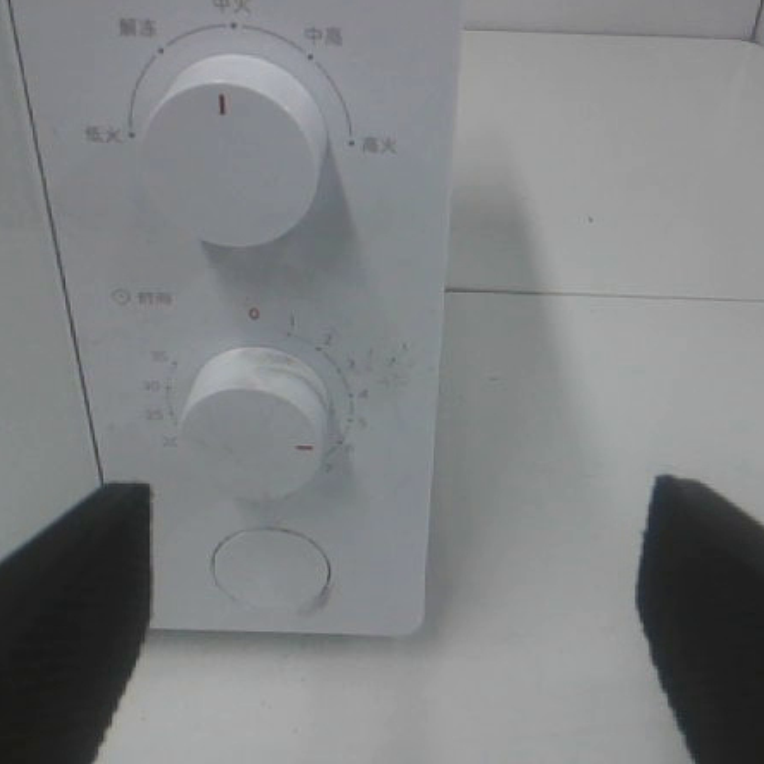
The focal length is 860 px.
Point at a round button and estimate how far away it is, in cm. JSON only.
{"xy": [265, 566], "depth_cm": 25.8}
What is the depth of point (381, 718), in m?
0.270
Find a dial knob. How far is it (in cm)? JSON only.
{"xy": [234, 140], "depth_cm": 17.3}
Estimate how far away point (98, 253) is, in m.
0.205
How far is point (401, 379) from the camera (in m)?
0.223
